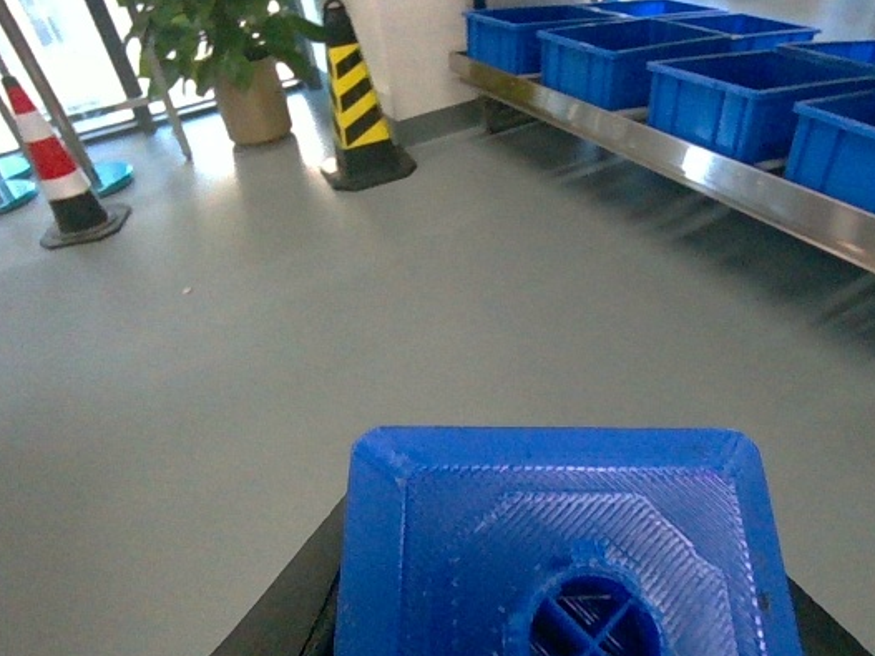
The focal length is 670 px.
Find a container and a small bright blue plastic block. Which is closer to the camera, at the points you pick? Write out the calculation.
Container: pixel (593, 62), depth ≈ 190.7 cm
Small bright blue plastic block: pixel (571, 580), depth ≈ 6.3 cm
Depths: 6.3 < 190.7
Closer: small bright blue plastic block
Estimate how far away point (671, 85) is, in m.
1.696
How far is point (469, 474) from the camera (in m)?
0.069
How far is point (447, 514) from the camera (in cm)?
6.8
